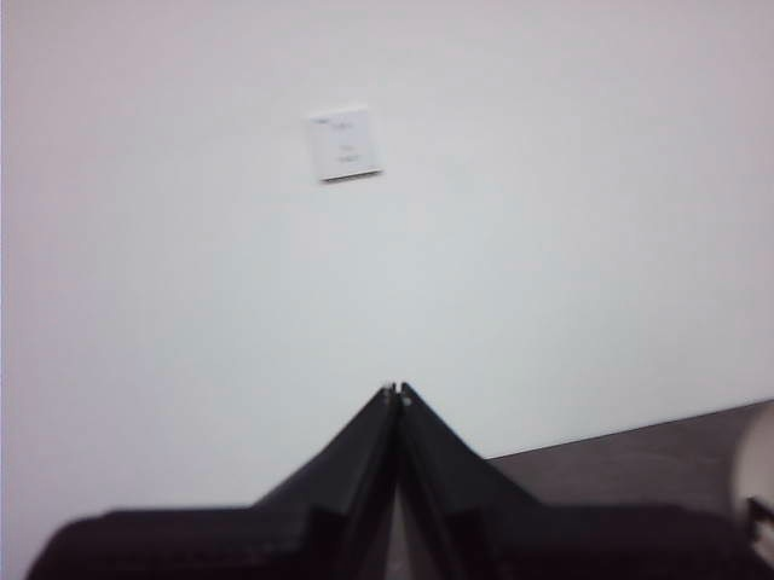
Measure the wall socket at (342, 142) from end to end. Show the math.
Actual span ≈ 9.8 cm
Edge pixels: (335, 110), (350, 179)
Apparent span = √((350 − 335)² + (179 − 110)²) = 71 px
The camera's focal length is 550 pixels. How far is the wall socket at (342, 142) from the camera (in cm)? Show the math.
Distance = focal length × actual span ÷ apparent span = 550 × 9.8 ÷ 71 = 75.9 cm
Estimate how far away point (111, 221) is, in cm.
76.0
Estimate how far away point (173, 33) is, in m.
0.766
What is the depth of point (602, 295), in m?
0.817
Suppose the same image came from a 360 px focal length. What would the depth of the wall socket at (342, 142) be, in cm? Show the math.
Distance = focal length × actual span ÷ apparent span = 360 × 9.8 ÷ 71 = 49.7 cm
